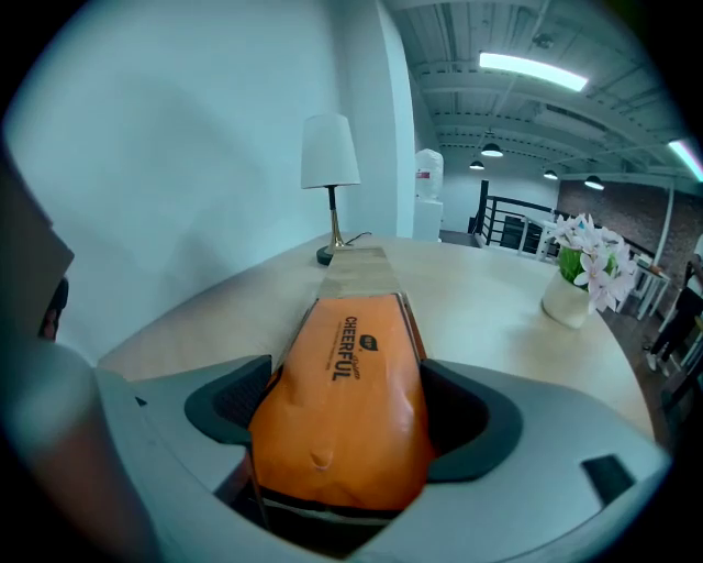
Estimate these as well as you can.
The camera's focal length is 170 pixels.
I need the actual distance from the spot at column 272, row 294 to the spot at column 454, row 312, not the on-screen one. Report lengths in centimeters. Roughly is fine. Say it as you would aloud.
Thirty-seven centimetres

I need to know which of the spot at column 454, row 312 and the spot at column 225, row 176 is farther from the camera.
The spot at column 225, row 176

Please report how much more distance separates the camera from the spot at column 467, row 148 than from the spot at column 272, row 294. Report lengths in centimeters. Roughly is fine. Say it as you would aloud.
Two hundred eighty-eight centimetres

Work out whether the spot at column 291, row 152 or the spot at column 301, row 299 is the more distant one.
The spot at column 291, row 152

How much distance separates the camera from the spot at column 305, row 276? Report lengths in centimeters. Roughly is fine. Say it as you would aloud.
Forty-one centimetres

